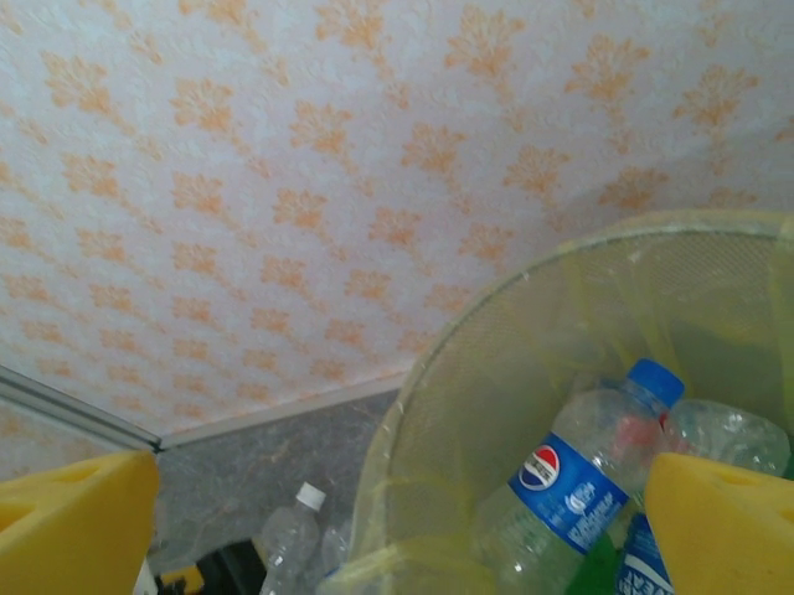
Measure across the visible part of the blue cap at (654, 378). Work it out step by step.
Physical span ≈ 3.1 cm
Edges: (635, 365), (680, 397)
Apparent span = √((680 − 635)² + (397 − 365)²) = 55 px
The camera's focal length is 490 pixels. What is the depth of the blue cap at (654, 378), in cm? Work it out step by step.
Depth = focal length × physical span / apparent span = 490 × 3.1 / 55 = 27.6 cm
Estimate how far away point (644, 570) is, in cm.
25.4
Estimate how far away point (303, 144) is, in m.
0.412
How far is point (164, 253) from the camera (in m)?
0.518
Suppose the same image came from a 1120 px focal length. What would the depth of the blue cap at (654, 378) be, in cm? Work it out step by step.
Depth = focal length × physical span / apparent span = 1120 × 3.1 / 55 = 63.1 cm
